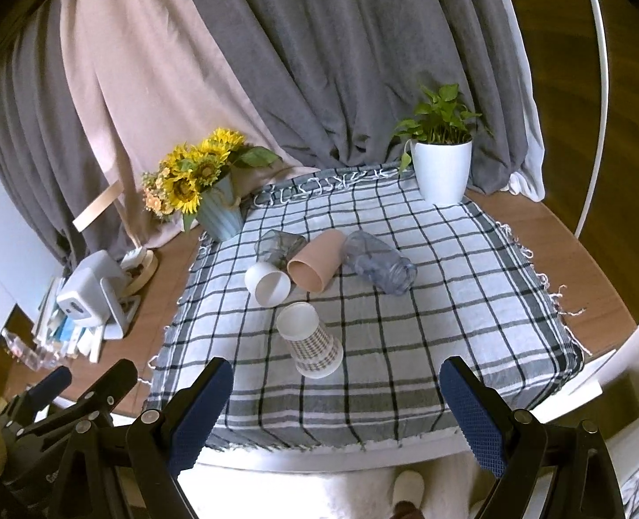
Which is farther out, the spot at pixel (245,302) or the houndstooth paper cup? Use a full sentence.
Depth comparison of the spot at pixel (245,302) and the houndstooth paper cup: the farther is the spot at pixel (245,302).

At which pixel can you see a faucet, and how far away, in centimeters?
This photo doesn't show any faucet.

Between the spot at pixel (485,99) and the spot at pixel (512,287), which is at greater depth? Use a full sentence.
Between the spot at pixel (485,99) and the spot at pixel (512,287), the greater distance from the camera belongs to the spot at pixel (485,99).

